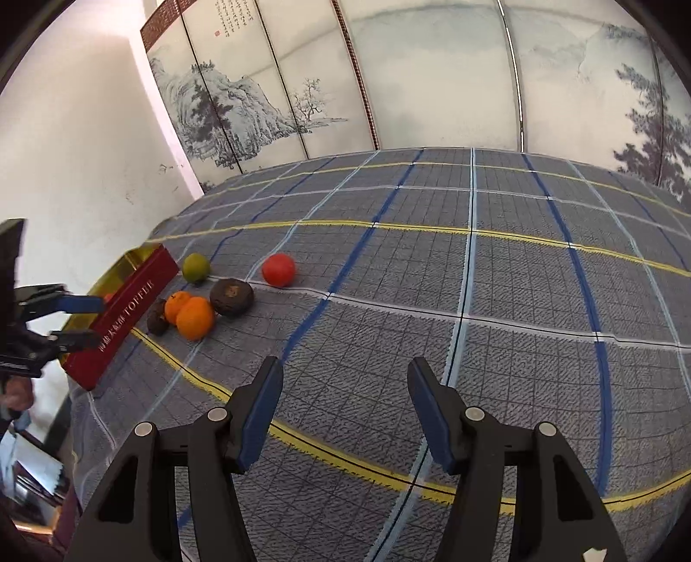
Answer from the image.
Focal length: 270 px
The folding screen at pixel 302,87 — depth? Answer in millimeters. about 848 mm
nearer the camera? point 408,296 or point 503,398 point 503,398
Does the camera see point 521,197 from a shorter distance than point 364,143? yep
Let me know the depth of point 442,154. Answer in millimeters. about 420 mm
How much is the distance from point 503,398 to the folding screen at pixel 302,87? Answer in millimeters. about 1199 mm
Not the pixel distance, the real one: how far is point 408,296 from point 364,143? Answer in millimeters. about 861 mm
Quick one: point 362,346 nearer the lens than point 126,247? yep
